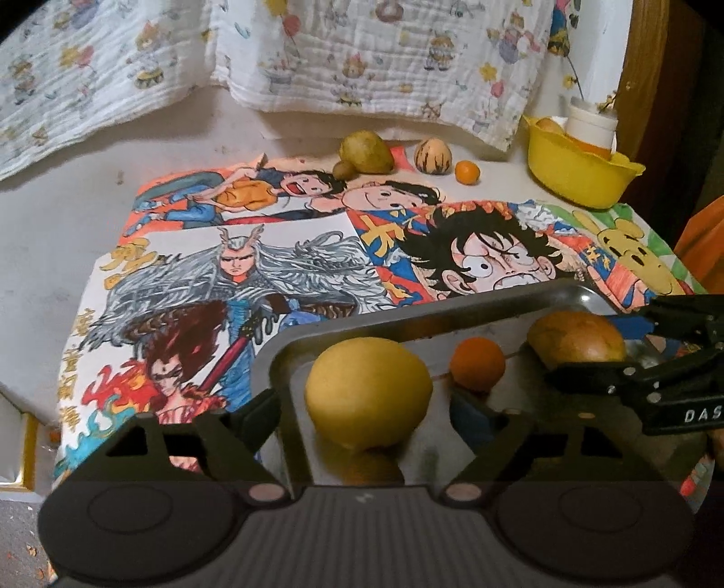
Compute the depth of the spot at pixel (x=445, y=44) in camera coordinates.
0.327 m.
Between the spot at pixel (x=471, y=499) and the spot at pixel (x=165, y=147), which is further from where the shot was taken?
The spot at pixel (x=165, y=147).
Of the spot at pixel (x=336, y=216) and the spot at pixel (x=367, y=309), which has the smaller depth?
The spot at pixel (x=367, y=309).
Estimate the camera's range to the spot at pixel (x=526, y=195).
0.425 m.
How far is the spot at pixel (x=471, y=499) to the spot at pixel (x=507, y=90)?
0.517 m.
